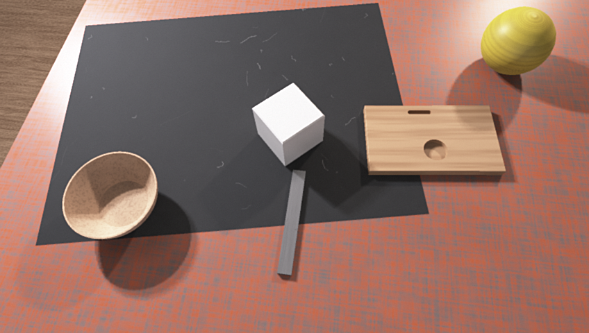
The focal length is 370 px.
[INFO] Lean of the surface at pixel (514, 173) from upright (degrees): 90
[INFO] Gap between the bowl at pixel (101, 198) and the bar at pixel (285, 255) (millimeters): 115
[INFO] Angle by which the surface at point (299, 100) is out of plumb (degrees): 90
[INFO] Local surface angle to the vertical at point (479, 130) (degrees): 90
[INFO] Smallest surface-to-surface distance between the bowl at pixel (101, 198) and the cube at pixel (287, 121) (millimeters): 104
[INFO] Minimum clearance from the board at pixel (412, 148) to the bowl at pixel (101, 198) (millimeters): 194
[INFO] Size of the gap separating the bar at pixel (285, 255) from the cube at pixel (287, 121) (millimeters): 9
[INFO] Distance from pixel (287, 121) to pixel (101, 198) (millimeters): 190
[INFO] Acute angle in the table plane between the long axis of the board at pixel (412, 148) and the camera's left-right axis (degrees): 1
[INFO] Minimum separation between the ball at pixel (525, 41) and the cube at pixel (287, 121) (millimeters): 189
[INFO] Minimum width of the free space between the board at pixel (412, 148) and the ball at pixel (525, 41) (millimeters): 39
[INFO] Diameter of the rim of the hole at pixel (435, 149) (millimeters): 23
